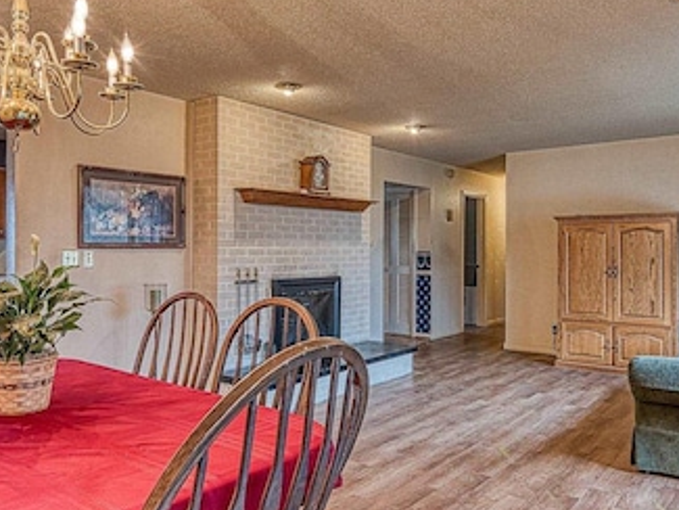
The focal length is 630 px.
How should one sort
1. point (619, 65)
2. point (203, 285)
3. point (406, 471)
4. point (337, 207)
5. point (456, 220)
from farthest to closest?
point (456, 220)
point (337, 207)
point (203, 285)
point (619, 65)
point (406, 471)

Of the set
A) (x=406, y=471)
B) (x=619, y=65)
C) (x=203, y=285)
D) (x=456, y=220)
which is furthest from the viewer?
(x=456, y=220)

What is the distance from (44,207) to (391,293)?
5.05m

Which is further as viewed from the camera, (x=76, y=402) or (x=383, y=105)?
(x=383, y=105)

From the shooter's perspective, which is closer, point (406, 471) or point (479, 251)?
point (406, 471)

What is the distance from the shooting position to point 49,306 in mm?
1654

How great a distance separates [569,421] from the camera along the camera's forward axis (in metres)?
4.47

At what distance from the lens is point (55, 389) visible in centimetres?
200

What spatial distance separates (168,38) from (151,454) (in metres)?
2.61

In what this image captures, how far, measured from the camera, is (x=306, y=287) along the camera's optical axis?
5.52 meters

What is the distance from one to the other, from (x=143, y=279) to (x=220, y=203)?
2.63ft

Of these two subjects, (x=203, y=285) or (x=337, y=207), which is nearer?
(x=203, y=285)

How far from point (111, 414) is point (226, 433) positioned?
0.40m

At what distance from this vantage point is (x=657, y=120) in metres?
5.74

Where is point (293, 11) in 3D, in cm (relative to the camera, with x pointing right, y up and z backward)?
(-23, 118, -303)

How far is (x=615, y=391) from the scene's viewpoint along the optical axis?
5.40 metres

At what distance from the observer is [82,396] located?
191 cm

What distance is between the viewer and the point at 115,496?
1161 mm

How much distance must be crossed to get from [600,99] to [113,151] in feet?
11.9

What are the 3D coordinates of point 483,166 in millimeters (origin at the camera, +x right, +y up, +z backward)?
(1953, 1228, -8824)

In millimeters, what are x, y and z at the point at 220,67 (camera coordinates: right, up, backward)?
(-768, 1183, -3914)

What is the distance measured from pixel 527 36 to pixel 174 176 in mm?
2668

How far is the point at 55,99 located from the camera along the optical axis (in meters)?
3.90
